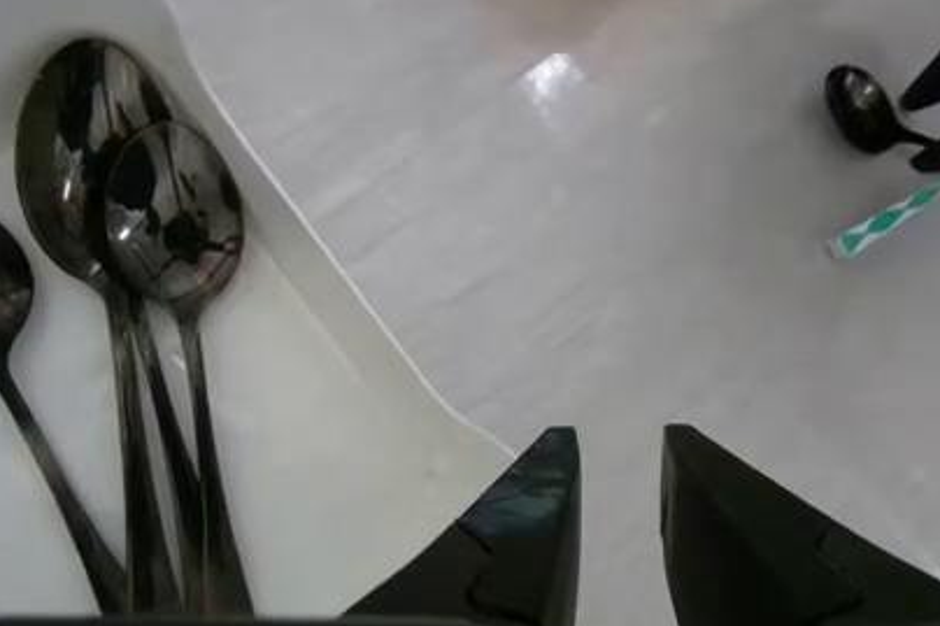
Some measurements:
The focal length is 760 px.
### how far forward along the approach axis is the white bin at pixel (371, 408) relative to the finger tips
142mm.

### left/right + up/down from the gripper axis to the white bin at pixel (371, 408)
69mm left, 60mm down.

